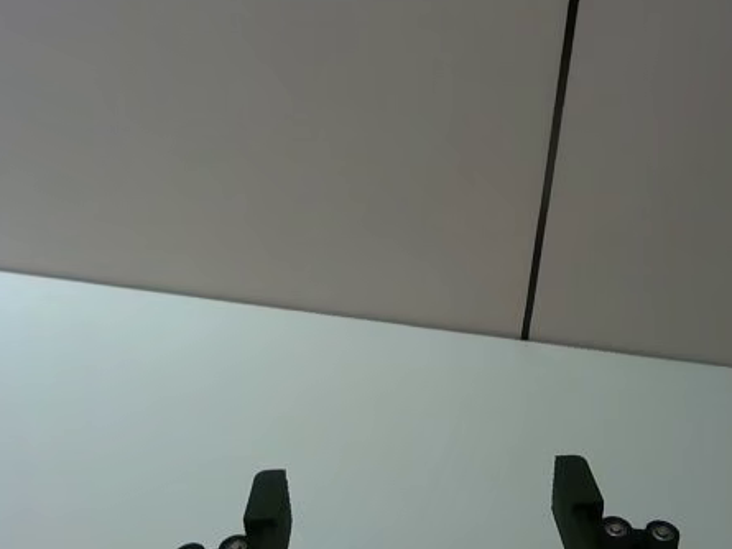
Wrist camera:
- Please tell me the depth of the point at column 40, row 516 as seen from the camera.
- 34.5cm.
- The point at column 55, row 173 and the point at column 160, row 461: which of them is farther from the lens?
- The point at column 55, row 173.
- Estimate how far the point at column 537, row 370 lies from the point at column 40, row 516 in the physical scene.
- 28.4cm.
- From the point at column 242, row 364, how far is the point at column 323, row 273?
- 7.5cm.
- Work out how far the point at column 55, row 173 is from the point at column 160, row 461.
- 19.2cm.
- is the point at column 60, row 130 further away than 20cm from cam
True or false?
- True.
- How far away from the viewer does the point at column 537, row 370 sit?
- 38.2cm.
